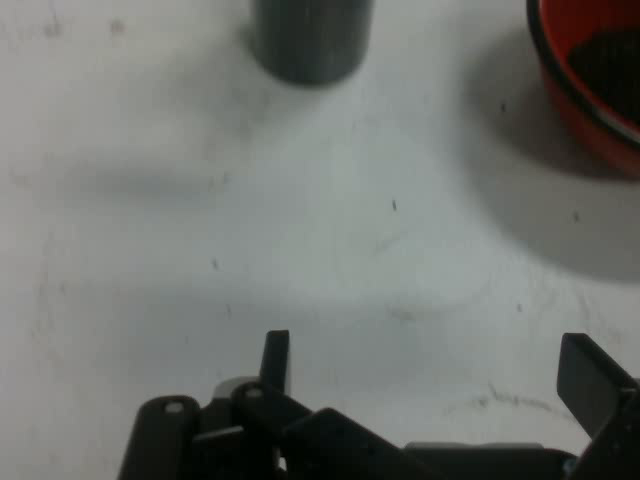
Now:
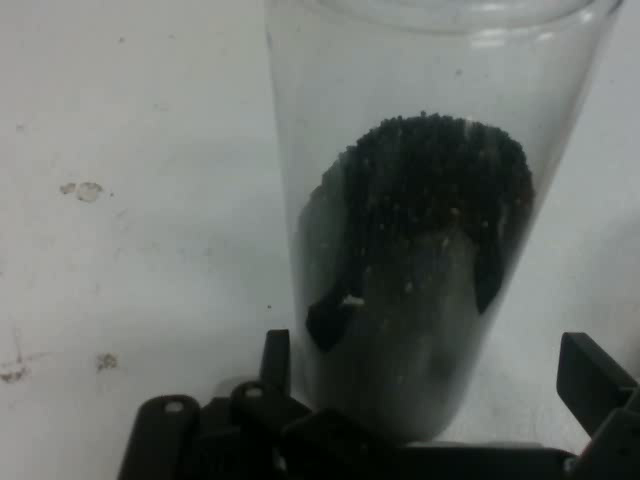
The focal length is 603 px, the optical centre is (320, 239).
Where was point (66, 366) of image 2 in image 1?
[87, 38]
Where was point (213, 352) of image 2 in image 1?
[190, 36]
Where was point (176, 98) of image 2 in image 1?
out of view
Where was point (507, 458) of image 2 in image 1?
on the gripper
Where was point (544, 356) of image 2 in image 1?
[420, 52]
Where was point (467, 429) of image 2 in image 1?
[358, 91]
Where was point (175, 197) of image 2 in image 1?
out of view
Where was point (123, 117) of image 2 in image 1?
out of view
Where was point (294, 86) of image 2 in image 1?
out of view
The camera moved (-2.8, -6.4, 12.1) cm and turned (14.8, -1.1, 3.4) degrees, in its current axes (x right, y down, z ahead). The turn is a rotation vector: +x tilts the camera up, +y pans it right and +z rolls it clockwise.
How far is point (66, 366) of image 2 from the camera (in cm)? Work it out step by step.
In image 1: (87, 38)
Lens distortion: small
Corrected for the turn = (87, 38) rotated by (-14.8, 1.1, -3.4) degrees = (104, 214)
Parallax in y = 214 − 366 = -152 px
Pixels from centre = 214 − 239 = -25 px
Depth = (focal length × move down − pixels from centre × move ahead) ÷ parallax = (603 × (-6.4) − (-25) × 12.1) ÷ (-152) = (-3859.2 − (-302.5)) ÷ (-152) = -3556.7 ÷ (-152) = 23.4 cm
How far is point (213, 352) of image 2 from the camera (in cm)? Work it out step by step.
In image 1: (190, 36)
Lens distortion: small
Corrected for the turn = (190, 36) rotated by (-14.8, 1.1, -3.4) degrees = (201, 206)
Parallax in y = 206 − 352 = -146 px
Pixels from centre = 206 − 239 = -33 px
Depth = (focal length × move down − pixels from centre × move ahead) ÷ parallax = (603 × (-6.4) − (-33) × 12.1) ÷ (-146) = (-3859.2 − (-399.3)) ÷ (-146) = -3459.9 ÷ (-146) = 23.7 cm
